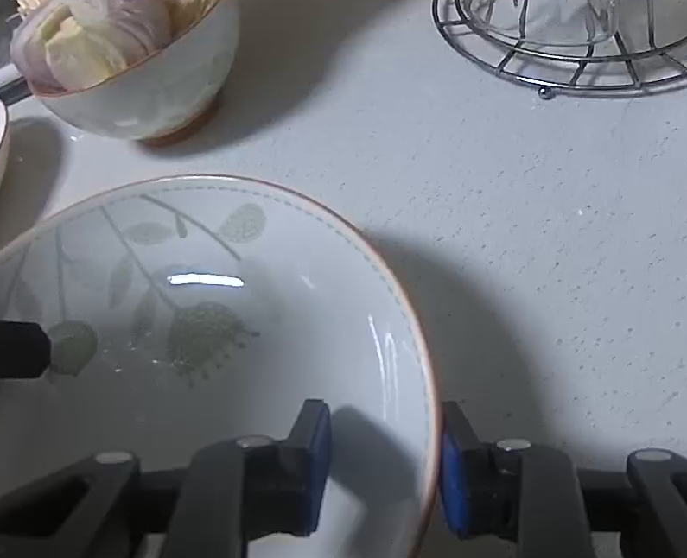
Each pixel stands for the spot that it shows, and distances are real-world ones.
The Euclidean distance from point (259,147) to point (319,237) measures 6 inches.
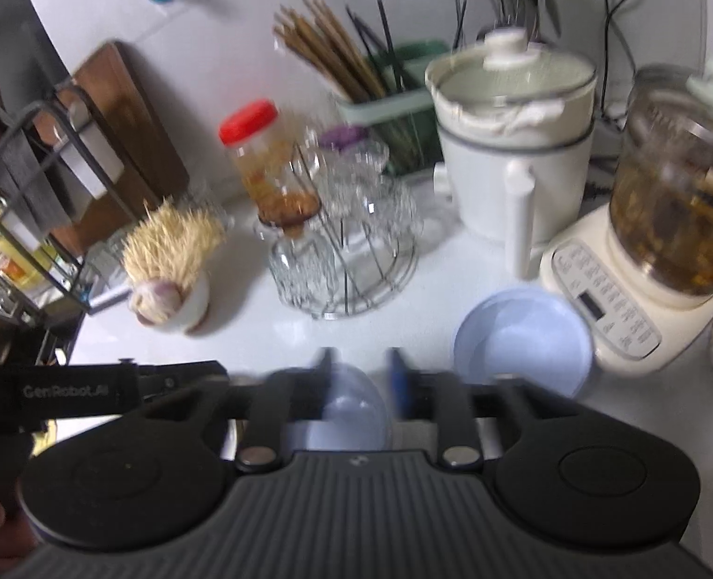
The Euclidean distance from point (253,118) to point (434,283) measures 12 inches.
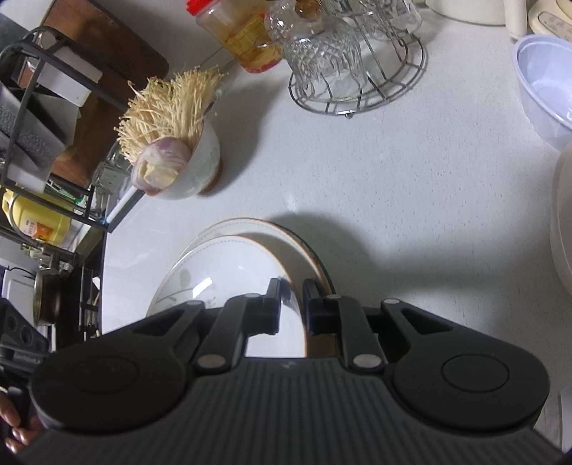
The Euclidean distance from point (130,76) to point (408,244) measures 18 inches.
